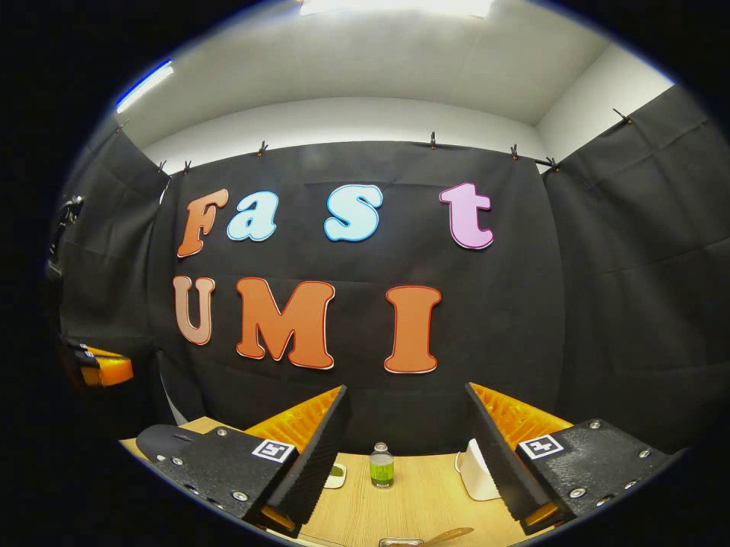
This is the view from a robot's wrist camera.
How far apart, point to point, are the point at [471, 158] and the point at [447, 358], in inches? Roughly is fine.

36

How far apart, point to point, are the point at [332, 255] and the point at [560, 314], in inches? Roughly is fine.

34

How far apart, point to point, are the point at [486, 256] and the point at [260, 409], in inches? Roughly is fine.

40

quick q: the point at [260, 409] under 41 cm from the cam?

No.

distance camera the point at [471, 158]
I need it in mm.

875

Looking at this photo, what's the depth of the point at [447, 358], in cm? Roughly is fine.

67

